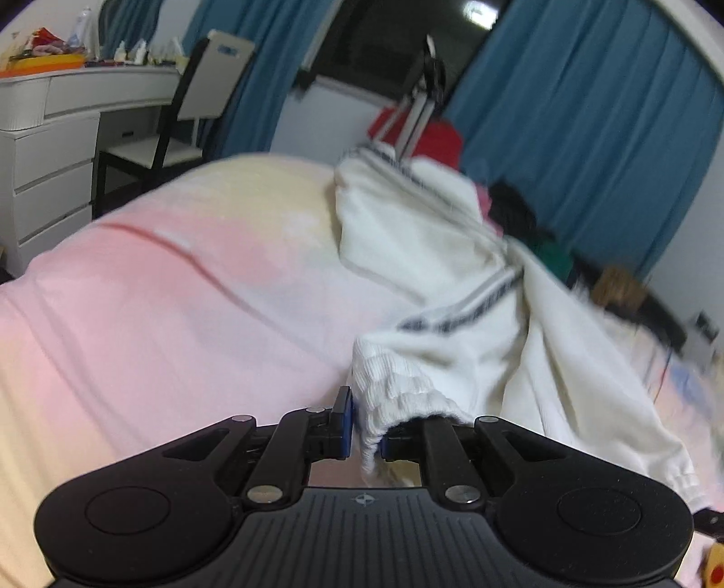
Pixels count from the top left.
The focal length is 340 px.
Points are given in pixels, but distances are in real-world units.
* **direct distance the spot at (597, 173)–the spot at (164, 163):** 2.1m
* **nearer item, the black chair at (181, 113) vs the spot at (595, 118):** the black chair at (181, 113)
* **farther of the spot at (597, 173) and the spot at (413, 177):** the spot at (597, 173)
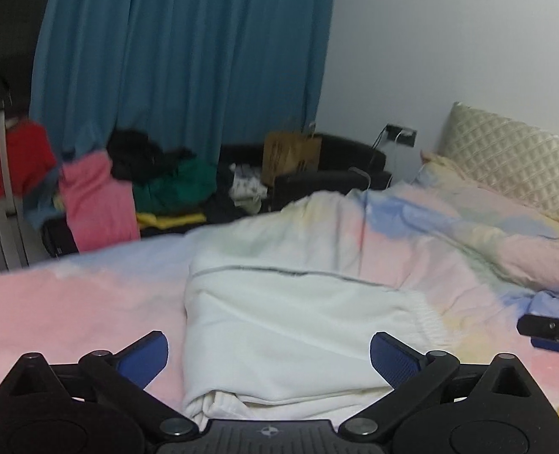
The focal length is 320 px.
* **direct distance the spot at (455, 215)–the spot at (470, 155):** 0.5m
* **nearer item, the spot at (192, 213) vs the spot at (150, 94):** the spot at (192, 213)
* **farther of the spot at (392, 260) and the spot at (455, 215):** the spot at (455, 215)
